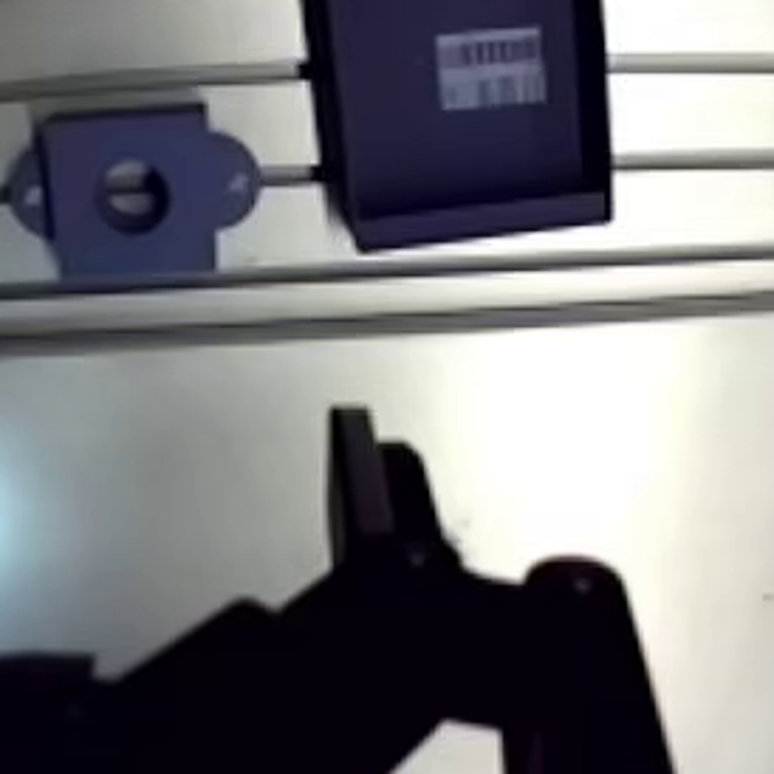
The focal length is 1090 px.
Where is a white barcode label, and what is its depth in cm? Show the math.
Pixel: (492, 74)
Edges: (488, 33), (494, 106)
Apparent size = √((494 - 488)² + (106 - 33)²) = 73 px
Actual size ≈ 3.5 cm
Distance = focal length × actual size / apparent size = 1090 × 3.5 / 73 = 52.3 cm
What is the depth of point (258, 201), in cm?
50.9
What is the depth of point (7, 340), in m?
0.541
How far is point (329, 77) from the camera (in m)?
0.480
